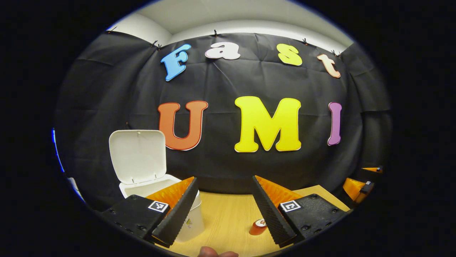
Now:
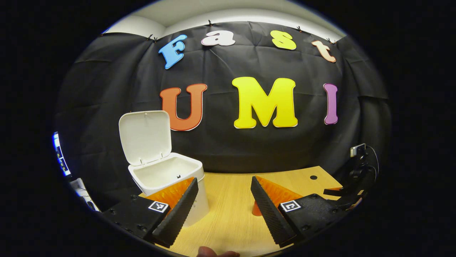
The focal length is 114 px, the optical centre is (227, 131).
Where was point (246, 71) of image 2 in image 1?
[251, 89]
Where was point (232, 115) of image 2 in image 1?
[232, 138]
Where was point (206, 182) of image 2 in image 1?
[202, 202]
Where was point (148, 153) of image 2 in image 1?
[141, 174]
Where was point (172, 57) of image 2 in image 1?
[174, 68]
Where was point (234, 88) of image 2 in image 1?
[236, 108]
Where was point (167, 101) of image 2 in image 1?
[165, 117]
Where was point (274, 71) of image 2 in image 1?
[280, 90]
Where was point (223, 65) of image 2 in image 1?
[226, 82]
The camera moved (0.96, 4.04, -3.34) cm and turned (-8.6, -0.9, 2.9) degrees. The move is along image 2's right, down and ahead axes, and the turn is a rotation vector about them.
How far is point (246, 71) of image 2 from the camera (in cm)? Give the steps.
In image 1: (251, 89)
Lens distortion: too large to triangulate
Depth ≈ 53.0 cm
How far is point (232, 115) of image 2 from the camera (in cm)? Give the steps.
In image 1: (232, 138)
Lens distortion: small
With the camera's turn undone = (232, 138) rotated by (8.6, 0.9, -2.9) degrees = (234, 121)
Parallax in y = 121 − 115 = 6 px, too small to triangulate
Depth ≈ 57.0 cm
